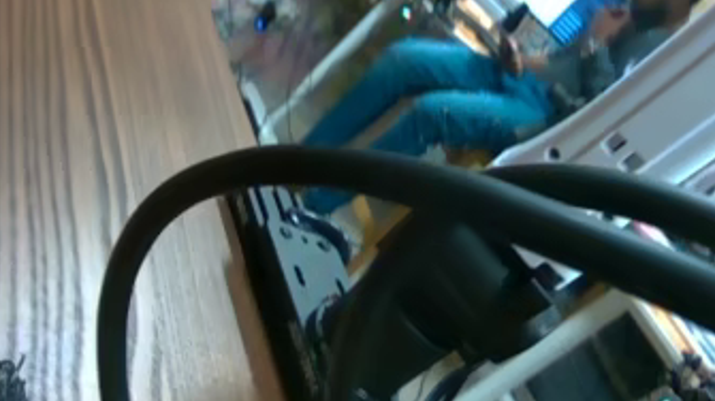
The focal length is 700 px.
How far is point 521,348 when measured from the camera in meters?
0.342

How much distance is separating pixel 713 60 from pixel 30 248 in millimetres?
300

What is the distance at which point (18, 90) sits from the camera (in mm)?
384

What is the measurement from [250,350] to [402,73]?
1.865m

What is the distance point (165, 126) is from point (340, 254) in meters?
0.149

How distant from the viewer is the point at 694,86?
10.25 inches

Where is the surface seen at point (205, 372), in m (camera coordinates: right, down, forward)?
(-0.076, 0.086, 0.354)

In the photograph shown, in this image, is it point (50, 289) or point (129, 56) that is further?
point (129, 56)

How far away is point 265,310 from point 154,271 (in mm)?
75

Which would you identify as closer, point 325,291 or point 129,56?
point 325,291

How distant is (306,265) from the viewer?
439 mm

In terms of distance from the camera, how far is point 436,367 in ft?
1.317

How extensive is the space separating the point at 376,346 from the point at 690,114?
199 mm

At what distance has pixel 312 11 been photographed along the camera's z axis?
255.9 cm

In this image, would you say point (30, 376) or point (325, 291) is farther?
point (325, 291)

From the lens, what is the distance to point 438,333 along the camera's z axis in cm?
36.6

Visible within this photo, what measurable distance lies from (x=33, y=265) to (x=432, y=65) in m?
1.947

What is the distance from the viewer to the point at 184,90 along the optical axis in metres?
0.534

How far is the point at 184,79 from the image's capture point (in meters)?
0.545

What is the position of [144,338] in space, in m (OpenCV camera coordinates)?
(-0.102, 0.066, 0.337)

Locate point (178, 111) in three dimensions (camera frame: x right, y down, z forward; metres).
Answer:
(-0.130, -0.065, 0.503)

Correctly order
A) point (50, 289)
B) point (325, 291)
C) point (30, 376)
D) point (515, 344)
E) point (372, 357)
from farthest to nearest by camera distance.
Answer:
1. point (325, 291)
2. point (372, 357)
3. point (515, 344)
4. point (50, 289)
5. point (30, 376)

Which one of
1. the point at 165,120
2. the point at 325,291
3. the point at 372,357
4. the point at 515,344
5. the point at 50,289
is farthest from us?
the point at 165,120
